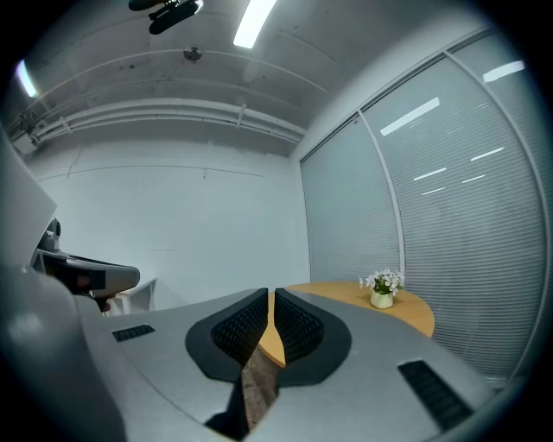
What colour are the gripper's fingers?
The gripper's fingers are black.
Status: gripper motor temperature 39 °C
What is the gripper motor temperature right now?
The gripper motor temperature is 39 °C.
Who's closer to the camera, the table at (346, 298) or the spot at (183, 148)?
The table at (346, 298)
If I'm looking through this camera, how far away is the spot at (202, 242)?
1.31m
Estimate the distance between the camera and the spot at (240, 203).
1.56m
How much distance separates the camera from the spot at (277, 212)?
1.75m
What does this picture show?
It is a fisheye view over a grey gripper with black fingers in a white-walled room, with a potted plant with white flowers on a wooden-topped table near glass panels with blinds.
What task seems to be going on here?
No clear task can be seen, as the gripper is not holding anything and is simply facing the room.
